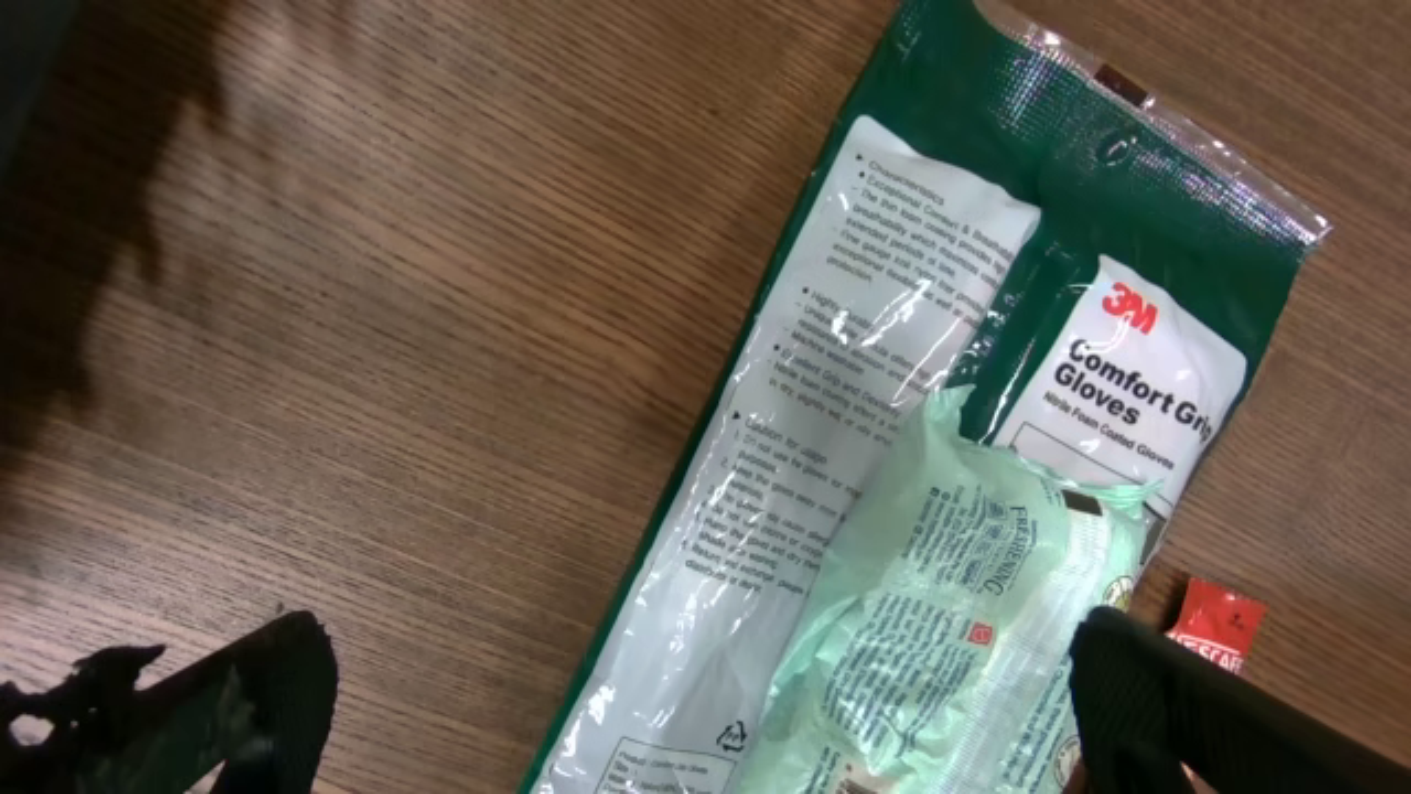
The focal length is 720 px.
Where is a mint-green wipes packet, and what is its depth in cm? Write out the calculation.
Pixel: (982, 550)
Opposite edges: (822, 573), (1046, 691)
Span in pixels = √((1046 − 822)² + (691 − 573)²) = 253 px
Real span ≈ 5.5 cm
Distance = focal length × real span ÷ span in pixels = 720 × 5.5 ÷ 253 = 15.7 cm
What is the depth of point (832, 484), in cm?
17.2
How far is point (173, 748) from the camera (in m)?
0.066
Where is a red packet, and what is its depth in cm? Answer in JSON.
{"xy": [1222, 616], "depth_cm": 20.0}
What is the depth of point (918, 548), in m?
0.148
